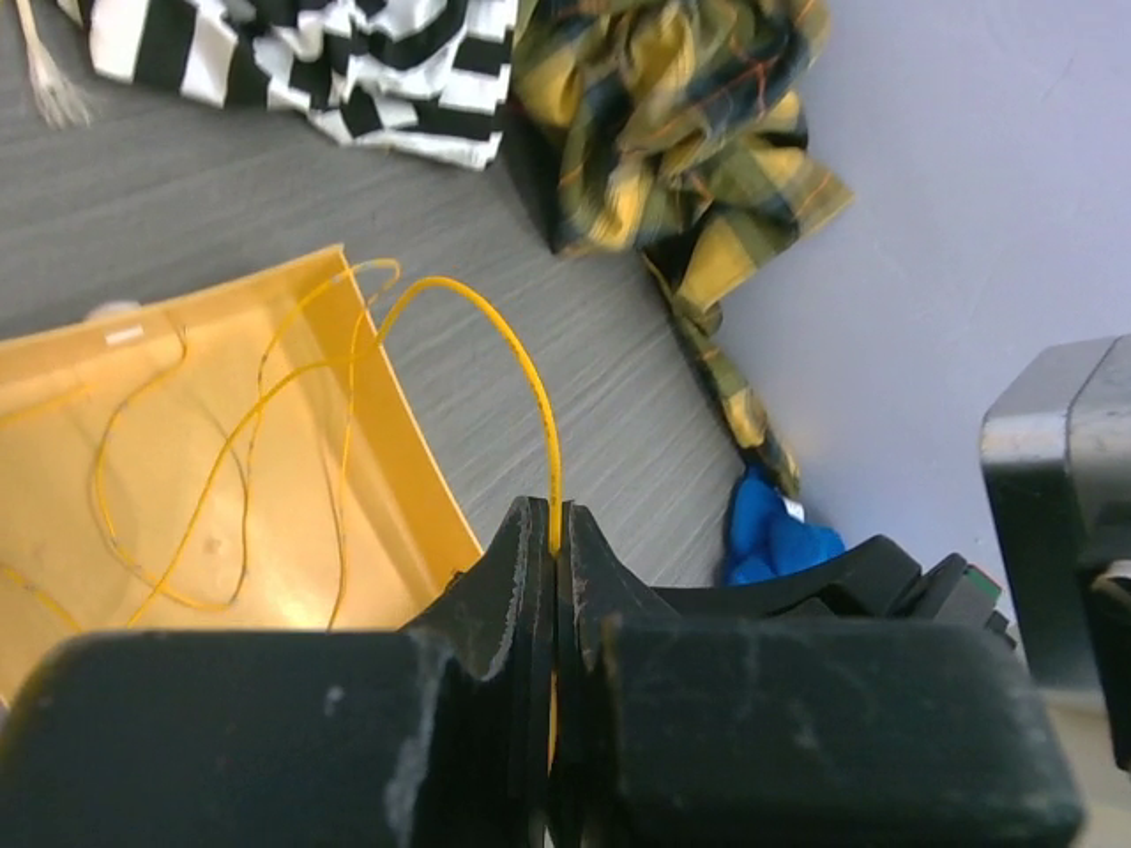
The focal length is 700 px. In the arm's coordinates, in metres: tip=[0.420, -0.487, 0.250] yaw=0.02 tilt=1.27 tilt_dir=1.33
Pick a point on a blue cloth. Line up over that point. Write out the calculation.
Blue cloth: at (771, 546)
Going straight down, the gripper lands at: (551, 512)
Gap right in the image ≈ 0.384 m
Gap up in the image ≈ 0.044 m (measured parallel to the ground, though from here the point appears below the landing spot)
Image right, in the arm's axes = (cos(yaw), sin(yaw)) = (cos(0.02), sin(0.02)) = (1.000, 0.020)
Image up, in the arm's axes = (-sin(yaw), cos(yaw)) = (-0.020, 1.000)
Move = gap right · image right + gap up · image up = 0.384 · (1.000, 0.020) + 0.044 · (-0.020, 1.000) = (0.383, 0.052) m
Goal = tip + move = (0.420, -0.487) + (0.383, 0.052) = (0.803, -0.435) m
Distance to move = √(0.383² + 0.052²) = 0.387 m
Lined up to begin with (within 0.02 m)? 0.387 ≥ 0.02, so no
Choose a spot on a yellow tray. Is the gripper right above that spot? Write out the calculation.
Yellow tray: at (410, 539)
Going straight down, the gripper lands at: (551, 512)
Gap right in the image ≈ 0.089 m (measured parallel to the ground, though from here the point appears left of the landing spot)
Gap up in the image ≈ 0.027 m (measured parallel to the ground, though from here the point appears below the landing spot)
Image right, in the arm's axes = (cos(yaw), sin(yaw)) = (cos(0.02), sin(0.02)) = (1.000, 0.020)
Image up, in the arm's axes = (-sin(yaw), cos(yaw)) = (-0.020, 1.000)
Move = gap right · image right + gap up · image up = 0.089 · (1.000, 0.020) + 0.027 · (-0.020, 1.000) = (0.088, 0.029) m
Goal = tip + move = (0.420, -0.487) + (0.088, 0.029) = (0.508, -0.458) m
Distance to move = √(0.088² + 0.029²) = 0.093 m
Lined up (within 0.02 m)? 0.093 ≥ 0.02, so no
